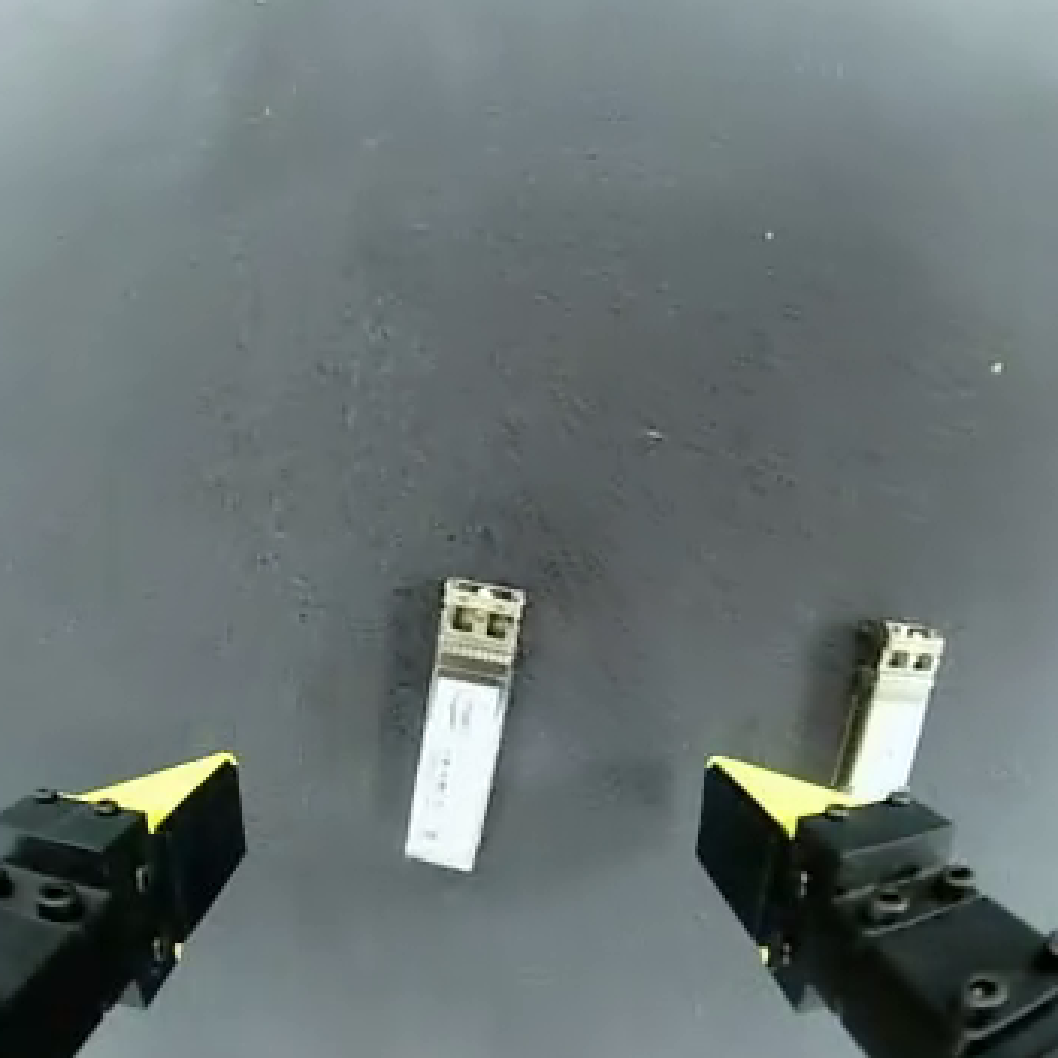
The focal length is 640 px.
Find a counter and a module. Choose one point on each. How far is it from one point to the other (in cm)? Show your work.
Counter: pixel (681, 249), depth ≈ 12.0 cm
Module: pixel (464, 681), depth ≈ 11.6 cm
Difference in the image plane ≈ 9.9 cm
Depth difference = 12.0 - 11.6 = 0.4 cm
Straight-line distance = sqrt(difference in the image plane^2 + depth difference^2) = sqrt(9.9^2 + 0.4^2) = 9.9 cm
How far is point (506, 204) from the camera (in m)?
0.126
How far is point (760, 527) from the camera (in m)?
0.115
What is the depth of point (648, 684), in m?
0.118
